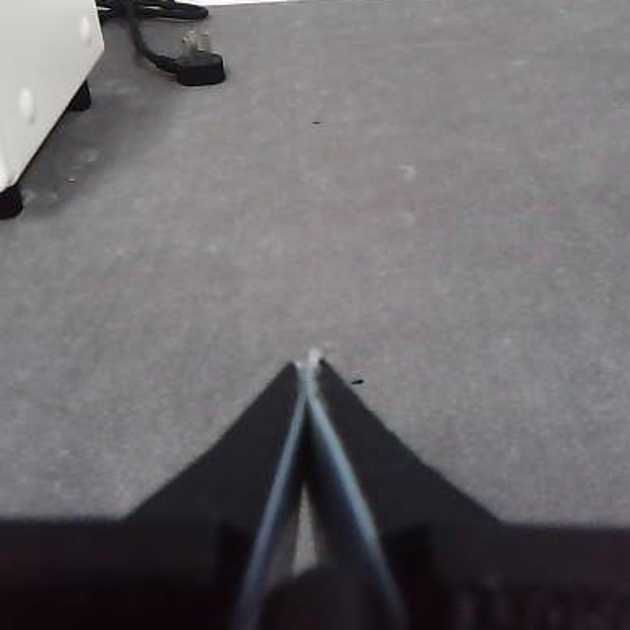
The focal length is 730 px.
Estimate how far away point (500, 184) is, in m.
0.417
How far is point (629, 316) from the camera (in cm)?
32.1
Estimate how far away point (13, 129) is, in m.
0.377
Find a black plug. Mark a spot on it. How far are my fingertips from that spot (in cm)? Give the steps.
Where the fingertips would meet: pixel (311, 378), depth: about 13.4 cm
Black plug: pixel (199, 67), depth: about 55.4 cm
Forward = object depth - fingertip depth = 55.4 - 13.4 = 42.0 cm
Right of the fingertips: about -8.5 cm
Down from the fingertips: about -15.4 cm
Total distance = sqrt(forward^2 + right^2 + down^2) = sqrt(42.0^2 + (-8.5)^2 + (-15.4)^2) = 45.5 cm
